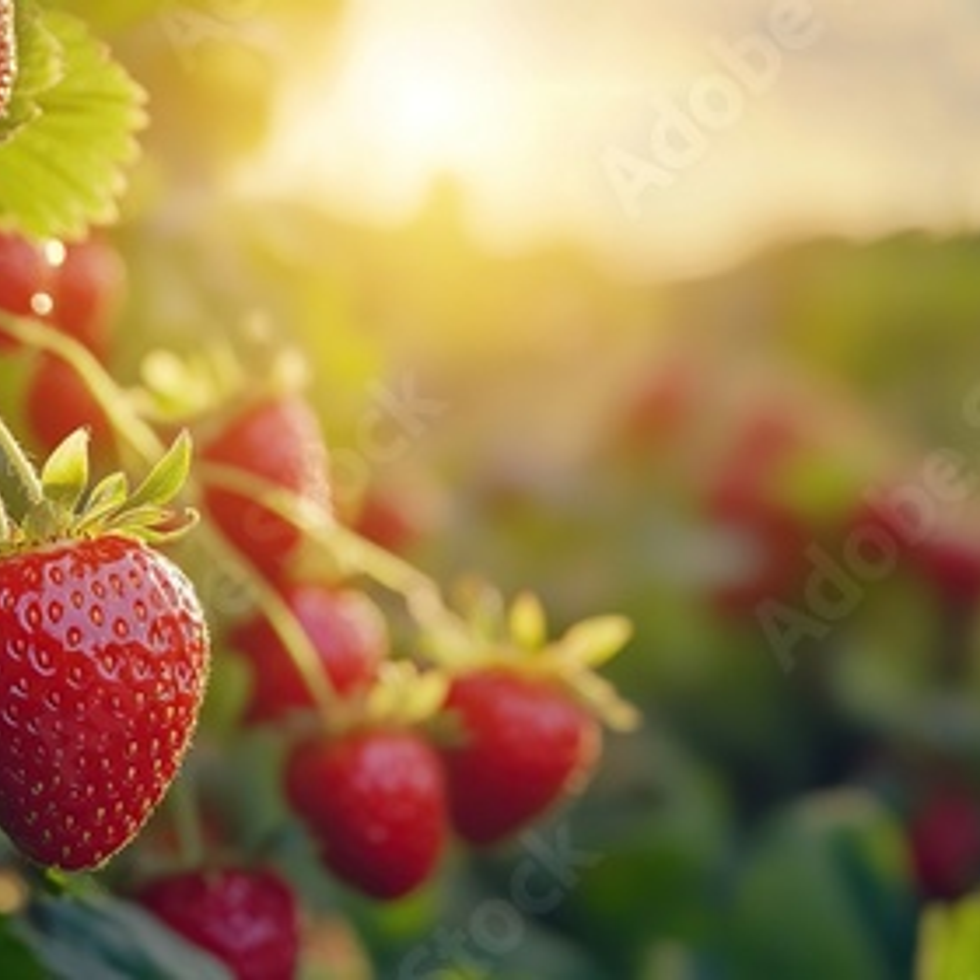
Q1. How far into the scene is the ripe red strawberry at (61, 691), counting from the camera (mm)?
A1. 443 mm.

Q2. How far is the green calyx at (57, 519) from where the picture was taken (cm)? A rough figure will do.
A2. 45 cm.

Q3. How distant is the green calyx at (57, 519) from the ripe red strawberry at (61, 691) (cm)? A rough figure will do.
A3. 2 cm.

